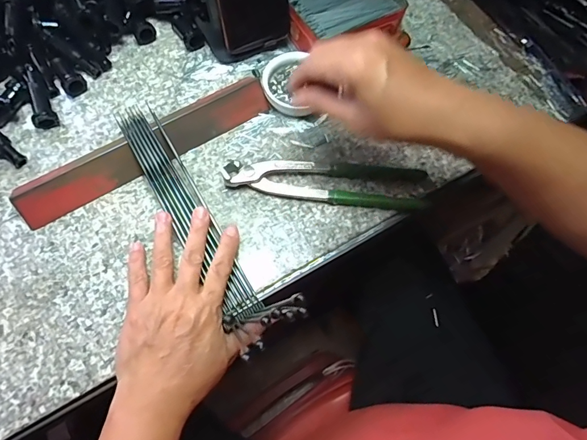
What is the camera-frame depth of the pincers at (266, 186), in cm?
41.6
